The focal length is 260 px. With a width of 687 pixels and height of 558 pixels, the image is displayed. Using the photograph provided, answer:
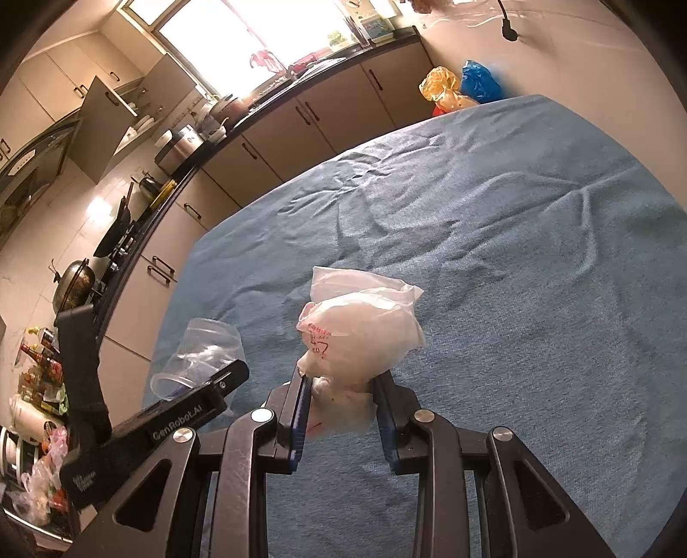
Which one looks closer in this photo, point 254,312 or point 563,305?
point 563,305

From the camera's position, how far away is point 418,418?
0.07 m

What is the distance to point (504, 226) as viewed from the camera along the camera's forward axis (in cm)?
16.7

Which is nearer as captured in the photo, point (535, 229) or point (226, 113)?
point (535, 229)

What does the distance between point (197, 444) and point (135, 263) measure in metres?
1.14

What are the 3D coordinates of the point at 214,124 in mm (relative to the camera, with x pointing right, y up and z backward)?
(-861, 1191, -1385)

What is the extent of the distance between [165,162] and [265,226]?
151.1cm

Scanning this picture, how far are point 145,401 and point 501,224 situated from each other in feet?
1.58

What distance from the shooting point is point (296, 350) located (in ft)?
0.68

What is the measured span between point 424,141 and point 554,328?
26.6 cm

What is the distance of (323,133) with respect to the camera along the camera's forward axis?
47.68 inches

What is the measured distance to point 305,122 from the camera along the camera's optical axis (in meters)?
1.16

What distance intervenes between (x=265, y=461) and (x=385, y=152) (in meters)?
0.34

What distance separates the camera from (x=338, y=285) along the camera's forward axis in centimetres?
11.6

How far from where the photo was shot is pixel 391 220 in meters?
0.23

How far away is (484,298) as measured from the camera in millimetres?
151

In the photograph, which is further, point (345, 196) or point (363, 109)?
point (363, 109)

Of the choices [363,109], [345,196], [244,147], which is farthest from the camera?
[244,147]

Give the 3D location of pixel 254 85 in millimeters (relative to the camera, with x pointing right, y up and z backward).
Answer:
(-605, 1514, -1368)

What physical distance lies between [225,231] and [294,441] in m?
0.44

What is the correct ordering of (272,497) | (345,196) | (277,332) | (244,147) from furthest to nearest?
(244,147) → (345,196) → (277,332) → (272,497)

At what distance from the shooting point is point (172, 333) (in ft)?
1.12

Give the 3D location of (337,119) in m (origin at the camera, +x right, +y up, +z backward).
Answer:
(-0.005, 0.917, -1.144)
